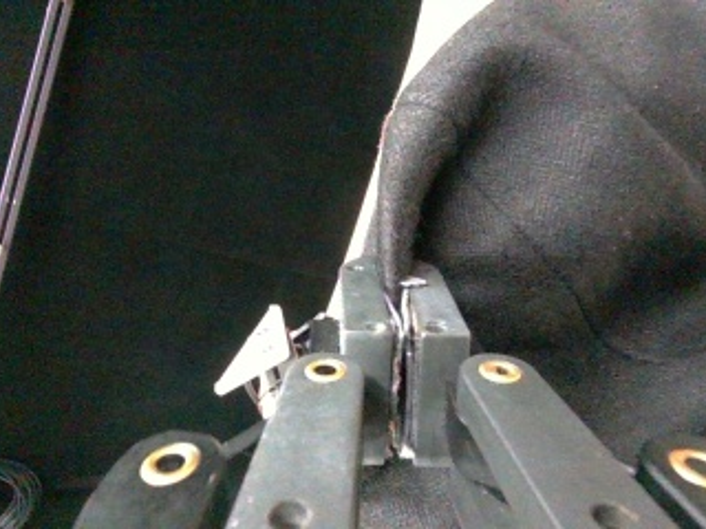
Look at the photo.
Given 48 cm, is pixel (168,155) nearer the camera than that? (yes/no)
No
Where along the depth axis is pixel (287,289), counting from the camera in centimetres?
134.4
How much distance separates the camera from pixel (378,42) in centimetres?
124.6
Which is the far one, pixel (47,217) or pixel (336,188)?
pixel (336,188)
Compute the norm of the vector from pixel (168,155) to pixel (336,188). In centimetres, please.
43.9
